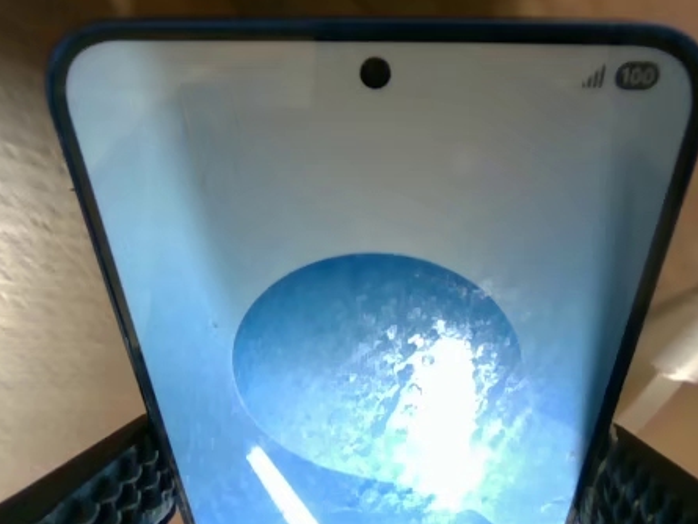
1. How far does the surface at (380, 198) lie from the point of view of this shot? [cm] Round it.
6 cm
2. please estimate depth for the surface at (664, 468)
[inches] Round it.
3 in
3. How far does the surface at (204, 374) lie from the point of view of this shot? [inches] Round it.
3 in
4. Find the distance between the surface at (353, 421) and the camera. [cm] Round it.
8 cm
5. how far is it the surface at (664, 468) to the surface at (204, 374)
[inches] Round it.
3 in
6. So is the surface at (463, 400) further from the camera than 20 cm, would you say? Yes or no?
no
